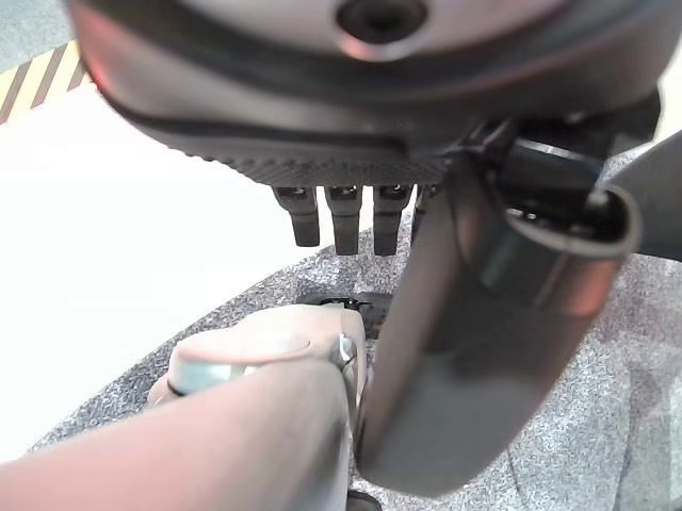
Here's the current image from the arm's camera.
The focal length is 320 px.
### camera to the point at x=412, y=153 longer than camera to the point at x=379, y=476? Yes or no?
No.

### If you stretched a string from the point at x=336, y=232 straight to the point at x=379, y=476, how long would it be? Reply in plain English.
Somewhere around 12.3 cm.

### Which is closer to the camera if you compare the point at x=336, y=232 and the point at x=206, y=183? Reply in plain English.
The point at x=336, y=232 is nearer the lens.

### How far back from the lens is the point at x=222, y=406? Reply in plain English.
Looks like 9.6 cm.

